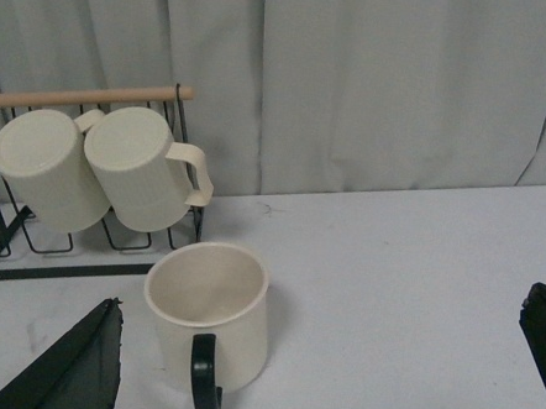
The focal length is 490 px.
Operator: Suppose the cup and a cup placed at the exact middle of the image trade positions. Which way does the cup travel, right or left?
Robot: right
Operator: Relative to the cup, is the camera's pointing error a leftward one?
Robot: no
